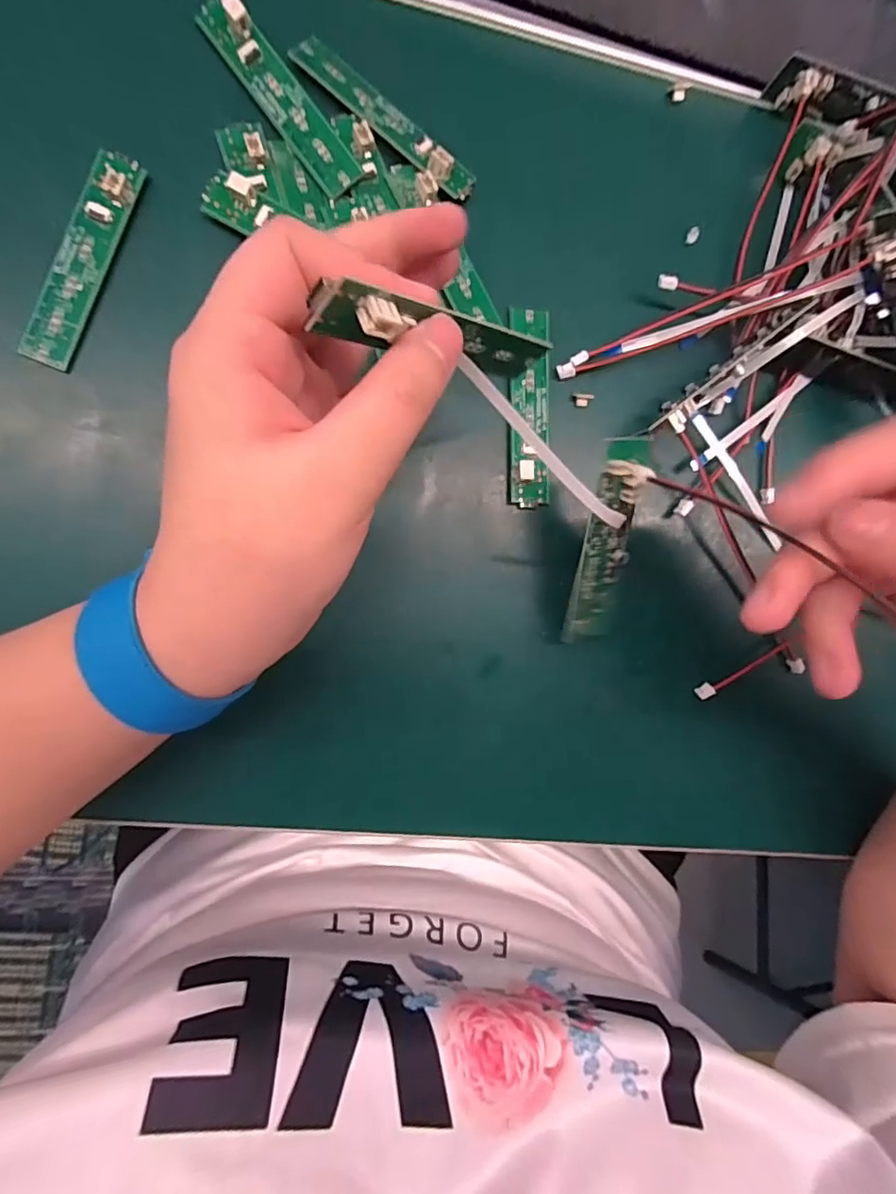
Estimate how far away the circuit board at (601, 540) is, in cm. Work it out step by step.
Opposite edges: (633, 437), (582, 639)
True size ≈ 8.1 cm
Size in the image = sqrt((633 - 582)^2 + (639 - 437)^2) = 208 px
Focal length ≈ 560 px
Depth = focal length * true size / size in the image = 560 * 8.1 / 208 = 21.8 cm
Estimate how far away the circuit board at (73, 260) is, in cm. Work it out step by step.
Opposite edges: (125, 155), (41, 364)
True size ≈ 8.4 cm
Size in the image = sqrt((125 - 41)^2 + (364 - 155)^2) = 225 px
Depth = focal length * true size / size in the image = 560 * 8.4 / 225 = 20.9 cm
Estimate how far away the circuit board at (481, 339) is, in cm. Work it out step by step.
Opposite edges: (308, 297), (545, 356)
True size ≈ 6.6 cm
Size in the image = sqrt((545 - 308)^2 + (356 - 297)^2) = 244 px
Depth = focal length * true size / size in the image = 560 * 6.6 / 244 = 15.1 cm
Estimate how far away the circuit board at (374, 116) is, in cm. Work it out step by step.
Opposite edges: (298, 44), (471, 195)
True size ≈ 9.2 cm
Size in the image = sqrt((471 - 298)^2 + (195 - 44)^2) = 230 px
Depth = focal length * true size / size in the image = 560 * 9.2 / 230 = 22.4 cm
